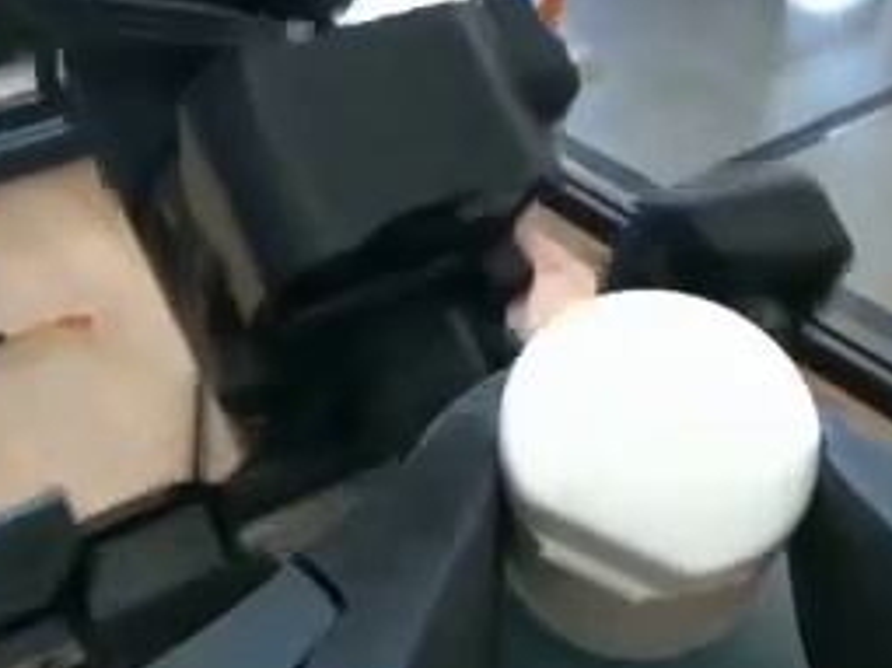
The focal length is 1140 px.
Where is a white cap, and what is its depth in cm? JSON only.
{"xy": [655, 421], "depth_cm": 9.2}
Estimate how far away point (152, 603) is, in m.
0.176
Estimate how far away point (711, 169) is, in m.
2.443
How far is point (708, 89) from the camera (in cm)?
276.3
